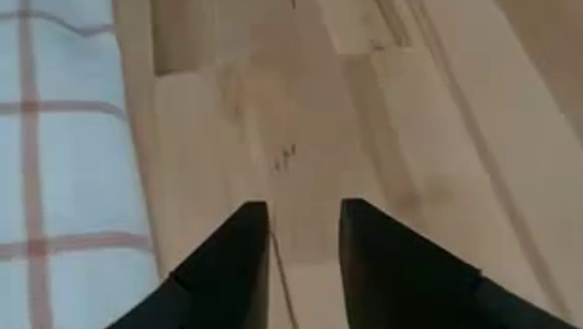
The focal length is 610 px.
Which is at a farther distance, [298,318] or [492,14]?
[492,14]

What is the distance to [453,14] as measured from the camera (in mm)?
309

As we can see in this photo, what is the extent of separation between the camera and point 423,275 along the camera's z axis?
77 mm

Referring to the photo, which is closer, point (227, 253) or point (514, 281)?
point (227, 253)

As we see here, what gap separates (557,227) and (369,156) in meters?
0.078

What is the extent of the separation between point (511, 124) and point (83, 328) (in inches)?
7.63

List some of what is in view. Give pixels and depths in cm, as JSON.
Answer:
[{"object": "towel", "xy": [8, 159], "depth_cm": 25.7}]

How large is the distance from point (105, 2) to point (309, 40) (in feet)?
0.371

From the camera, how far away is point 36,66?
0.945 ft

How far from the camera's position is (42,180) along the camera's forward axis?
251 mm

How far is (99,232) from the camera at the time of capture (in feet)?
0.779

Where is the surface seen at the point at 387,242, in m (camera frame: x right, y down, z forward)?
(0.013, 0.011, 0.088)

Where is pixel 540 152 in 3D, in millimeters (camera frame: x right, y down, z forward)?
(104, -5, 260)

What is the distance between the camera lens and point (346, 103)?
277mm

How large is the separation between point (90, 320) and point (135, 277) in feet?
0.072

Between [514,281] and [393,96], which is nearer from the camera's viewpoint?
[514,281]

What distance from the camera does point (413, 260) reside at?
0.081m

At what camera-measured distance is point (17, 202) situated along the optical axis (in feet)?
0.802
